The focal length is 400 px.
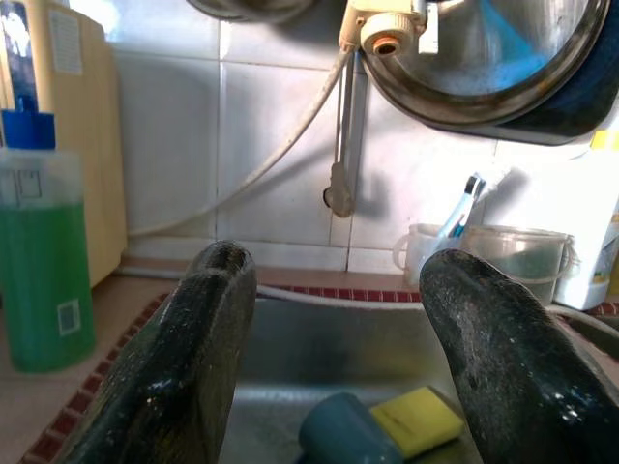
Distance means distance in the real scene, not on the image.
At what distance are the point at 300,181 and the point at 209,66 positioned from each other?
18.7cm

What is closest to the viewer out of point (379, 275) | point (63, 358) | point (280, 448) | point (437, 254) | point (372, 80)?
point (437, 254)

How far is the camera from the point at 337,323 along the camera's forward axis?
490 mm

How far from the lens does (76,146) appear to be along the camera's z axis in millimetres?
360

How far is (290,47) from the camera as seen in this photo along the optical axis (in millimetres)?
494

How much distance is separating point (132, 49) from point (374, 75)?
0.306m

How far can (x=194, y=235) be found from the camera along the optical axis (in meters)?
0.544

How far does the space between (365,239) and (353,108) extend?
182mm

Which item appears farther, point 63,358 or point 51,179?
point 63,358

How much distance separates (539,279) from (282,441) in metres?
0.356

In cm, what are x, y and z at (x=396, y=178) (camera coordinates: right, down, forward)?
(11.6, -7.4, 54.1)

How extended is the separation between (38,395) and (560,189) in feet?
1.978

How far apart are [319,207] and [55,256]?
1.091 ft

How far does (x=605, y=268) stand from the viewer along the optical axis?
19.40 inches

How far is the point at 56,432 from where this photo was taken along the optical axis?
0.835 ft

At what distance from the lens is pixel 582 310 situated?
1.642ft

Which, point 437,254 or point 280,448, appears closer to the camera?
point 437,254

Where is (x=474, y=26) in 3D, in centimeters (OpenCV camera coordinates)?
(17.7, -22.6, 42.4)

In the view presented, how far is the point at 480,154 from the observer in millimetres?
539

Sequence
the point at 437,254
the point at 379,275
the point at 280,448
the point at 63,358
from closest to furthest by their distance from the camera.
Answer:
the point at 437,254 < the point at 63,358 < the point at 280,448 < the point at 379,275

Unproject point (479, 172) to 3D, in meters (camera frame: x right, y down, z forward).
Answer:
(0.205, -0.073, 0.478)

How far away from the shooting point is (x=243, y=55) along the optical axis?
1.623 feet
